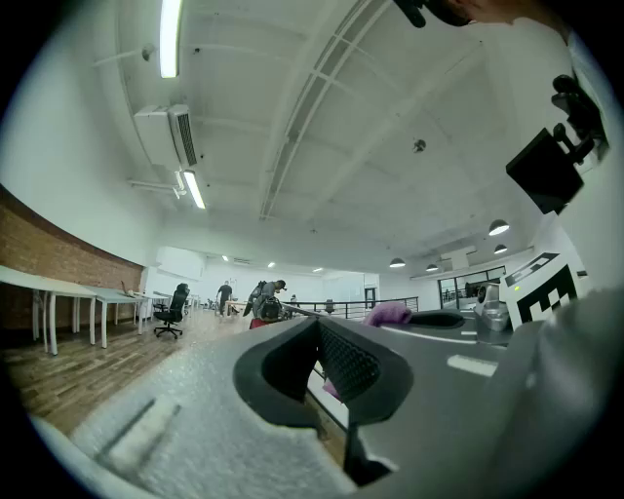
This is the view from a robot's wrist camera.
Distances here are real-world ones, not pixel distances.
Distance (the point at (247, 242), the point at (347, 186)): 3.0 m
lens-to-point at (383, 236) distance: 5.4 m
camera-to-point at (254, 151) distance: 2.2 m
camera range to the point at (263, 220): 4.2 m
the point at (405, 172) camera range: 2.7 m
